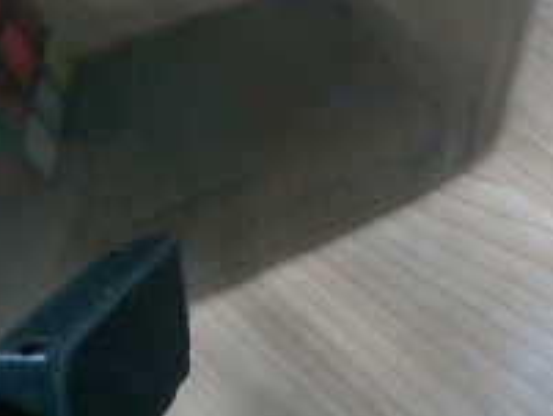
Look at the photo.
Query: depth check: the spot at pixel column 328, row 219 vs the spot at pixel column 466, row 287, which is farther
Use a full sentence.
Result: Of the spot at pixel column 328, row 219 and the spot at pixel column 466, row 287, the one farther from the camera is the spot at pixel column 328, row 219.
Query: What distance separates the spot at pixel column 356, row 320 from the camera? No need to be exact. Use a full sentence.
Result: The distance between the camera and the spot at pixel column 356, row 320 comes out to 0.14 meters.
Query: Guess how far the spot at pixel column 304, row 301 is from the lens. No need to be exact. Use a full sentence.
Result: Relative to the camera, the spot at pixel column 304, row 301 sits at a depth of 0.15 meters.
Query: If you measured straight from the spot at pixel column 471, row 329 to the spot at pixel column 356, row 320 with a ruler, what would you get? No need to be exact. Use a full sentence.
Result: Measured point to point, the spot at pixel column 471, row 329 and the spot at pixel column 356, row 320 are 0.03 meters apart.
